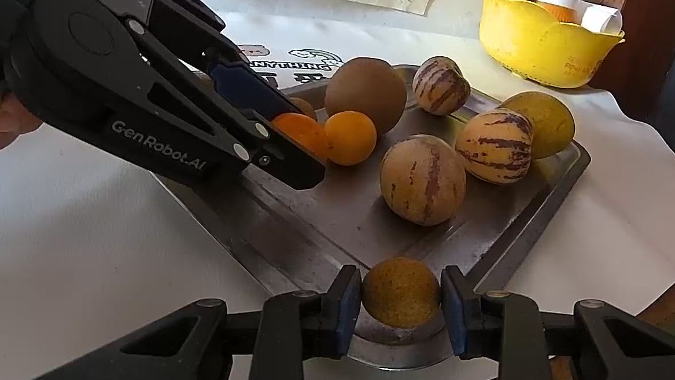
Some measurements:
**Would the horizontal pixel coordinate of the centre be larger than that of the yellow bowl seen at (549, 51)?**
No.

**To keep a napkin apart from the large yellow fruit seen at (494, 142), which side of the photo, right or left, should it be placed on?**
Left.

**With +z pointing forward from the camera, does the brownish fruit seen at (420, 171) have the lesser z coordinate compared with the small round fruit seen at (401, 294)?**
No.

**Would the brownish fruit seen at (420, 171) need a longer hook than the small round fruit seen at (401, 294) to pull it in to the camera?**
Yes.

